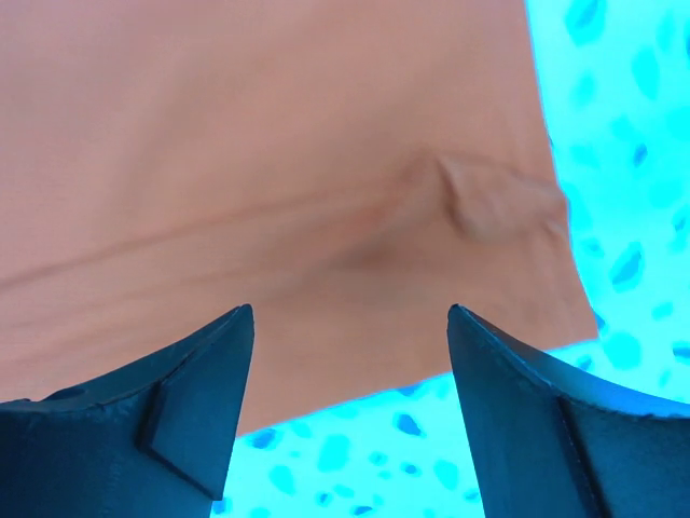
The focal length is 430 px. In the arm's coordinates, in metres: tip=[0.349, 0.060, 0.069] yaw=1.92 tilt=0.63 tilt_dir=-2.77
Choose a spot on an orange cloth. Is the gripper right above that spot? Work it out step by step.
Orange cloth: pixel (331, 164)
Going straight down, the gripper lands at: (353, 270)
Offset right in the image ~ -0.010 m
Offset up in the image ~ 0.051 m
Image right, in the arm's axes = (cos(yaw), sin(yaw)) = (cos(1.92), sin(1.92)) = (-0.342, 0.940)
Image up, in the arm's axes = (-sin(yaw), cos(yaw)) = (-0.940, -0.342)
Move = offset right * image right + offset up * image up = -0.010 * (-0.342, 0.940) + 0.051 * (-0.940, -0.342) = (-0.045, -0.027) m
New position = tip + move = (0.349, 0.060) + (-0.045, -0.027) = (0.304, 0.033) m
Distance to move = sqrt((-0.045)**2 + (-0.027)**2) = 0.052 m
Lined up (within 0.02 m)? 0.052 >= 0.02, so no
